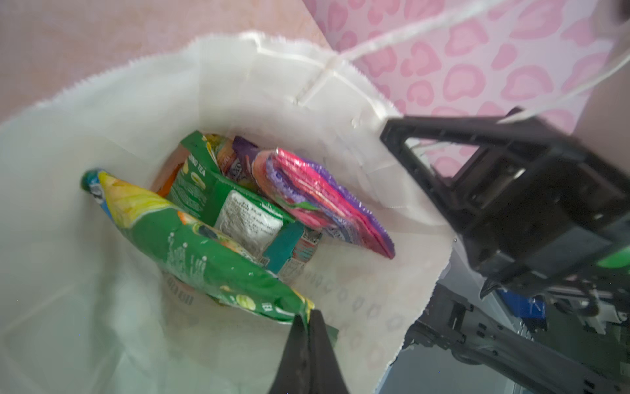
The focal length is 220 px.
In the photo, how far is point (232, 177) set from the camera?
233mm

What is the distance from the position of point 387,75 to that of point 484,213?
0.491m

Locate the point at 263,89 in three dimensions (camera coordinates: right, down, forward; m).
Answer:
(-0.030, -0.068, 0.149)

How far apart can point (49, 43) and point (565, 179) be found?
0.525 m

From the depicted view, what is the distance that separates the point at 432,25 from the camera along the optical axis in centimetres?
41.6

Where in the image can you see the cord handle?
(409, 30)

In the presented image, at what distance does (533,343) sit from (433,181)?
0.327 m

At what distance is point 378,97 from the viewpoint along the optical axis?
0.447 feet

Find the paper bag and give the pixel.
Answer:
[102, 102]

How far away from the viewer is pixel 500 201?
0.123 meters

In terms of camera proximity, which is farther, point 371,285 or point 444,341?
point 444,341

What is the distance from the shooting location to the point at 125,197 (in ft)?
0.393

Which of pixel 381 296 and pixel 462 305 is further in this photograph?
pixel 462 305

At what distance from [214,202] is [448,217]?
0.639 feet

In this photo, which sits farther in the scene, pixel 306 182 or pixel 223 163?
pixel 223 163

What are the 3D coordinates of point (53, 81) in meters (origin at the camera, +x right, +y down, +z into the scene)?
(-0.323, -0.138, 0.280)

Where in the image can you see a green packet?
(190, 252)

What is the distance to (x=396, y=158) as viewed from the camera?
14.8 cm

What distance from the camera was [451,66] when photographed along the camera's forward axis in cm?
43.2

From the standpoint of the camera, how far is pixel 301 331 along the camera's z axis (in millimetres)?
79
